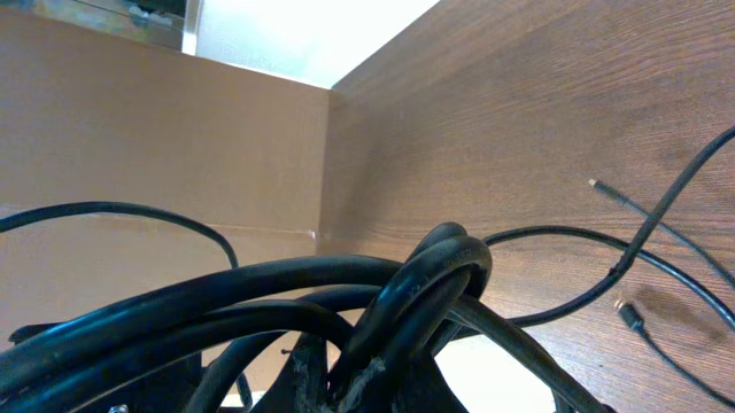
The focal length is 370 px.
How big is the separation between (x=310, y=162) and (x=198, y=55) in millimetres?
381

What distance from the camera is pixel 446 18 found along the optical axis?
24.51 inches

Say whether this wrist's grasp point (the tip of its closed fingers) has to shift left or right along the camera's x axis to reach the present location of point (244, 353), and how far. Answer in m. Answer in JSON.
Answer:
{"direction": "left", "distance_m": 0.029}

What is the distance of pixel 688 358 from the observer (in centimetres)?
29.7

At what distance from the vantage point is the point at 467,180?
0.538m

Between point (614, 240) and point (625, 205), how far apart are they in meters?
0.034

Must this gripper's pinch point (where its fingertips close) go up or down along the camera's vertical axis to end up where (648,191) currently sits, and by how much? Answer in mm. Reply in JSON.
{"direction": "up", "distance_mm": 47}

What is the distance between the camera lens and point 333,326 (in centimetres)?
8.3

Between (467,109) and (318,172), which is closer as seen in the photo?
(467,109)

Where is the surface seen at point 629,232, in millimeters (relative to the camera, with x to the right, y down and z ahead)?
(246, 25, 343)

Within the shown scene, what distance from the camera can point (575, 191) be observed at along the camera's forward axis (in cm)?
39.3

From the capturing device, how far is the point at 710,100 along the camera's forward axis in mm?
301

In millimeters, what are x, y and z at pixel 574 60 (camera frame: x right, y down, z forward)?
(233, -160, 410)

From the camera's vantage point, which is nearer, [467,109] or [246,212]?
[467,109]

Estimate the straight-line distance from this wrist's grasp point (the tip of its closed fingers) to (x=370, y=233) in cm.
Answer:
67.8

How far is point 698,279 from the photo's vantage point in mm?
296

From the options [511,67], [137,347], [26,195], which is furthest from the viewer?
[26,195]

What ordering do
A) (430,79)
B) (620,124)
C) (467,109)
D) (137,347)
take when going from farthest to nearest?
(430,79)
(467,109)
(620,124)
(137,347)

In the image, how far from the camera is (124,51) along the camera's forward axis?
842mm

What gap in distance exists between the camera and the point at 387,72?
2.558 ft

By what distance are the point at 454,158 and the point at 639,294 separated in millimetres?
301

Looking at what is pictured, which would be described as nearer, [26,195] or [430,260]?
[430,260]

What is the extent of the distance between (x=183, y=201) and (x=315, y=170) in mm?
342

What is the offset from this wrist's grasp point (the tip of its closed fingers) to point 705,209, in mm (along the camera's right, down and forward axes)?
(274, -31, 201)

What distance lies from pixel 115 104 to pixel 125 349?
3.128 ft

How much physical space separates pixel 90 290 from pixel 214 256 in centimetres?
25.6

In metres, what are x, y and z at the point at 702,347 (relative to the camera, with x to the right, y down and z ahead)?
(0.264, 0.111, 0.290)
